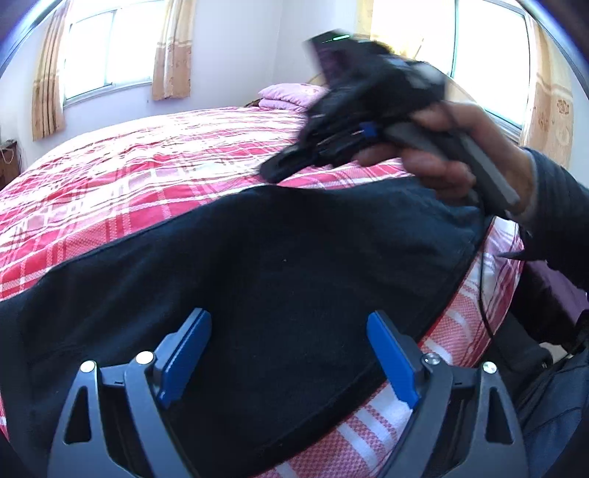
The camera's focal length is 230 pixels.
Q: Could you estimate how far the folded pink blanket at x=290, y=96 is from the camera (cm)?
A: Depth: 118.9 cm.
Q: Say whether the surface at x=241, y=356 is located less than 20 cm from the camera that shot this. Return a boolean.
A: True
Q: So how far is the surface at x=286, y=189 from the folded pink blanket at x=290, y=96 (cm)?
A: I'd say 136.9 cm.
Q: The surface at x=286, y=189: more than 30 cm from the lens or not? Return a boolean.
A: False
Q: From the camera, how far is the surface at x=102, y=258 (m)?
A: It's 0.106 m away.
